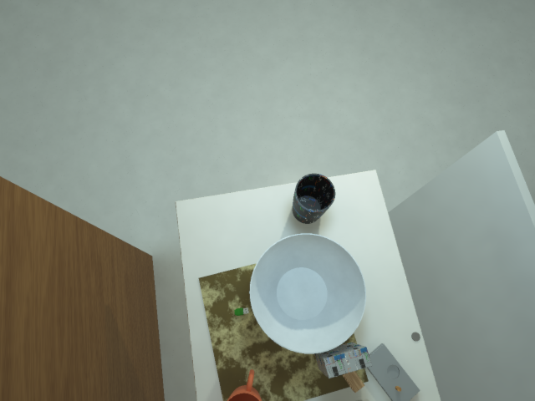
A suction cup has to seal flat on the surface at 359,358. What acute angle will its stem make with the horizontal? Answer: Approximately 90°
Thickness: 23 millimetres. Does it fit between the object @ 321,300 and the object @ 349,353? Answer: No
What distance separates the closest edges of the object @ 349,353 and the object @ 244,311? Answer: Approximately 166 millimetres
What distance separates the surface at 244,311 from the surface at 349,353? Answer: Approximately 244 millimetres
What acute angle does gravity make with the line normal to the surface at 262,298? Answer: Approximately 60°
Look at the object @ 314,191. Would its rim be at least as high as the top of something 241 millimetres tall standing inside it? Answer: No
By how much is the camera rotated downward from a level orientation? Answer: Approximately 73°
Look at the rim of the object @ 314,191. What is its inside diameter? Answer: Approximately 79 millimetres
